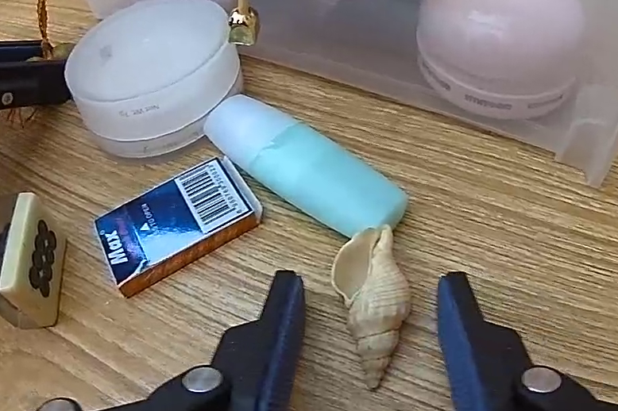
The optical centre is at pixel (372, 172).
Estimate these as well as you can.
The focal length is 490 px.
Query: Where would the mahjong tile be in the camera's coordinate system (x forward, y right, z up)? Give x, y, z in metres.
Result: (0.113, -0.095, -0.028)
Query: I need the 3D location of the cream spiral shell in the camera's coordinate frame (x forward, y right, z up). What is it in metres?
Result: (0.115, 0.001, -0.034)
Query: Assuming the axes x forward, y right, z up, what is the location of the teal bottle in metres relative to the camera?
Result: (0.142, -0.016, -0.001)
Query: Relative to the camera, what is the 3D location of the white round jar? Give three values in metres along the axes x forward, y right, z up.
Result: (0.144, -0.068, 0.026)
